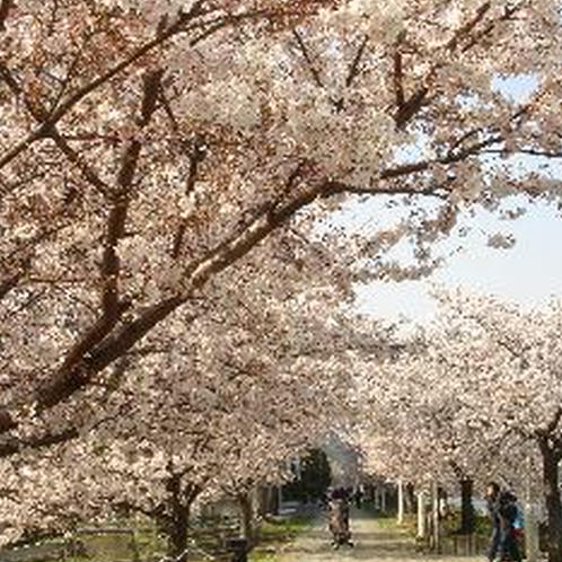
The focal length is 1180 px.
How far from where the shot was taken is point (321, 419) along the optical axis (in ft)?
61.8

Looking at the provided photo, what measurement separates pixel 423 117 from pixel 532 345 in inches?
717

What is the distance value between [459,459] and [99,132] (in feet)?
90.3

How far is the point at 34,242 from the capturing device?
847cm

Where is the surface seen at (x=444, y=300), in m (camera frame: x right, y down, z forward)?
(4.04, 0.49, 29.31)

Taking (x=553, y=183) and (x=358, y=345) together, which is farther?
(x=358, y=345)

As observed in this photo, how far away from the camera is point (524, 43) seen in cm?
818

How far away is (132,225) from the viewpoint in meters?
8.92

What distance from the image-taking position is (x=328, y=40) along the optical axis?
8359 millimetres

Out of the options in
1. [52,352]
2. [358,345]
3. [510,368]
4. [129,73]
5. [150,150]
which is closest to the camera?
[129,73]

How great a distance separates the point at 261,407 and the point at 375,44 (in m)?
7.39

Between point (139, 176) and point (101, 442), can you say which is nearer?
point (139, 176)

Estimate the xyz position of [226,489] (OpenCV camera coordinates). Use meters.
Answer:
(-1.47, 5.58, 31.55)

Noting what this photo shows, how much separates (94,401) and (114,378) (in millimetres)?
494

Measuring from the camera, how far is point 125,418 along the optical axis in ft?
35.1

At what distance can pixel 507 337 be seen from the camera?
2728cm

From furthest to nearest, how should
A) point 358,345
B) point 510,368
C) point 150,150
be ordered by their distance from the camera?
point 510,368
point 358,345
point 150,150

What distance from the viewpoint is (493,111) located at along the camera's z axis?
8.46 metres

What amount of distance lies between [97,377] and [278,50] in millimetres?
3073

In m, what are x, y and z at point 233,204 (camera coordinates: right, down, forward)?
(-0.35, -0.55, 8.61)

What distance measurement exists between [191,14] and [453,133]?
9.19ft

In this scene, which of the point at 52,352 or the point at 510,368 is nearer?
the point at 52,352

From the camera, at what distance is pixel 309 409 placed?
16429mm
